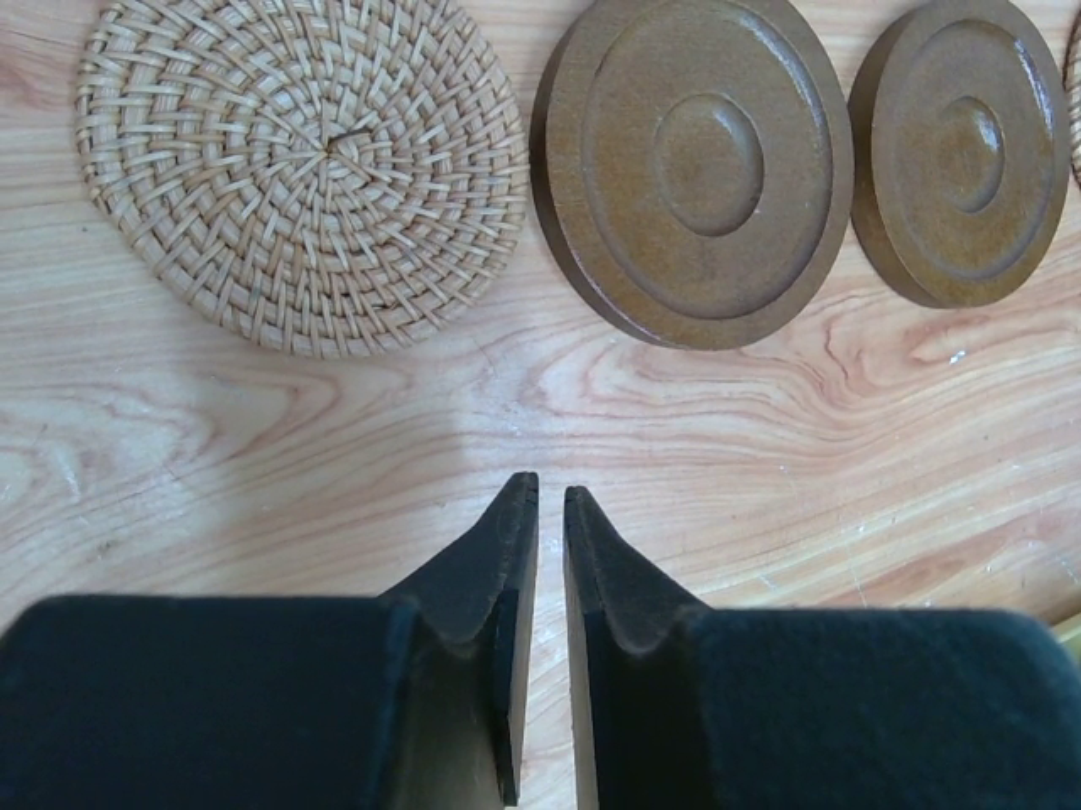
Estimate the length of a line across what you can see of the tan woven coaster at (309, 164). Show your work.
True span ≈ 9.8 cm
Edge pixels: (86, 178), (526, 178)
Span in pixels = 526 − 86 = 440 px
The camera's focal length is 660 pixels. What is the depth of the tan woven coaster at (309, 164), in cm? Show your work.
Distance from the camera = focal length × true span ÷ span in pixels = 660 × 9.8 ÷ 440 = 14.7 cm
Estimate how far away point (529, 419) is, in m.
0.19
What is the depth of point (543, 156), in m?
0.17
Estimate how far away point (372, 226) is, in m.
0.16
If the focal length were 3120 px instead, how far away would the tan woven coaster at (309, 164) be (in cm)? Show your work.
Distance from the camera = focal length × true span ÷ span in pixels = 3120 × 9.8 ÷ 440 = 69.5 cm
